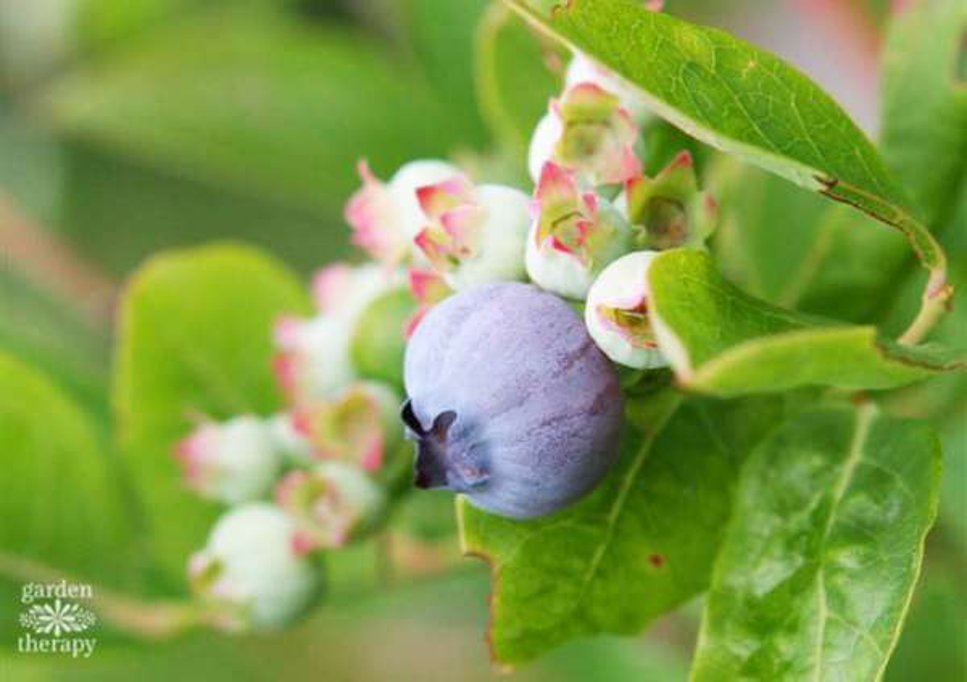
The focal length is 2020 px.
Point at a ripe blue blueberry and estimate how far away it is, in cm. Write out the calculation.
Location: (510, 400)
Endpoints: (456, 294), (563, 507)
Apparent size = sqrt((563 - 456)^2 + (507 - 294)^2) = 238 px
True size: about 1.4 cm
Depth = focal length * true size / apparent size = 2020 * 1.4 / 238 = 11.9 cm
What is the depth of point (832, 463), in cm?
13.3
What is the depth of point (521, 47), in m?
0.157
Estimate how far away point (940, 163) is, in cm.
13.7
